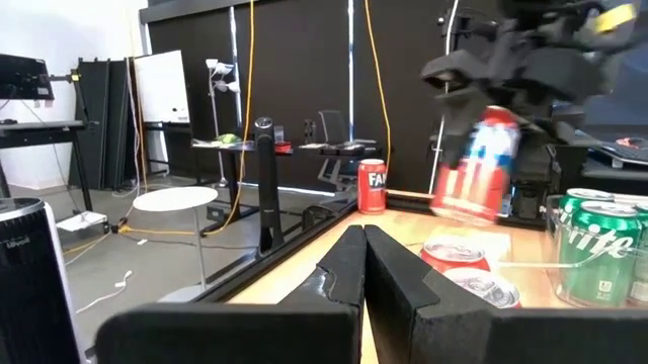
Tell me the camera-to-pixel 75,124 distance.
2.81 metres.

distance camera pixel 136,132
4.53 metres.

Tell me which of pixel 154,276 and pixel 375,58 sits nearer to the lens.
Pixel 154,276.

